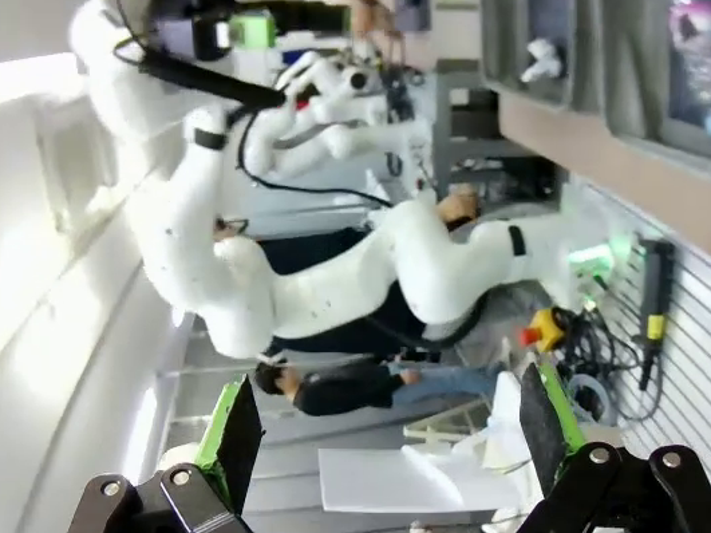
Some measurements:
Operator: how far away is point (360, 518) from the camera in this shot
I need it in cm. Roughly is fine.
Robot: About 263 cm.
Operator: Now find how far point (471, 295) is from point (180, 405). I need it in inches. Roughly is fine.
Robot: About 114 in.
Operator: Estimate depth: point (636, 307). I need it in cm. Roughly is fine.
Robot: About 72 cm.
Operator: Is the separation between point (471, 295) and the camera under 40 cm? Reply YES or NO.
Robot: NO.
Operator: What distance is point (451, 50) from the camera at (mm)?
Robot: About 1640 mm.
